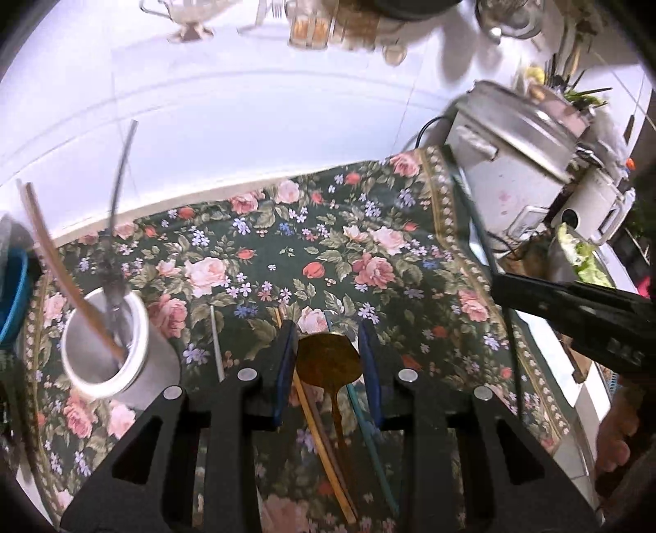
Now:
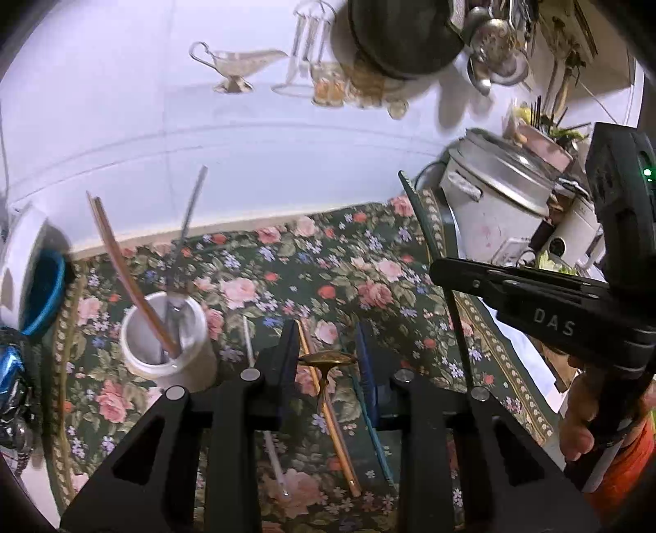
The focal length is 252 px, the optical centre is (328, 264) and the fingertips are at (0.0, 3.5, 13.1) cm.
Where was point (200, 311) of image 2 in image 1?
[141, 309]
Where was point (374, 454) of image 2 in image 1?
[373, 474]
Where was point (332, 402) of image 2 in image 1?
[320, 413]
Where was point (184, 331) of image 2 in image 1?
[127, 334]
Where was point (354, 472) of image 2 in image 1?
[348, 494]
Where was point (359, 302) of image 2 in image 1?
[354, 281]
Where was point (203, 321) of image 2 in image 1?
[144, 320]
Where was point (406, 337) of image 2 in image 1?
[412, 325]
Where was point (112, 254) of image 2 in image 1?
[46, 250]
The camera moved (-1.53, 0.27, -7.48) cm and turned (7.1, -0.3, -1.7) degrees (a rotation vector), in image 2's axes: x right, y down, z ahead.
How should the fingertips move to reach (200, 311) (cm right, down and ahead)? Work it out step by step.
In image 1: (141, 309)
Lens distortion: too large to triangulate
Depth by eye ≈ 21.6 cm
Right of the camera ≈ -12.3 cm
Down from the camera ≈ 4.6 cm
From the fingertips = (right, down, depth) − fingertips = (-12.3, 4.6, 21.6) − (0.0, 3.5, 13.1) = (-12.3, 1.1, 8.5) cm
Would closing now pinch that exact spot? no
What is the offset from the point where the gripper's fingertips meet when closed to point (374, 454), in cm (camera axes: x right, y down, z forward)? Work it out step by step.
In image 1: (373, 474)
Lens distortion: too large to triangulate
Depth by eye ≈ 21.9 cm
Right of the camera ≈ 5.1 cm
Down from the camera ≈ 21.2 cm
From the fingertips = (right, down, depth) − fingertips = (5.1, 21.2, 21.9) − (0.0, 3.5, 13.1) = (5.1, 17.7, 8.8) cm
Would closing now pinch that exact spot? no
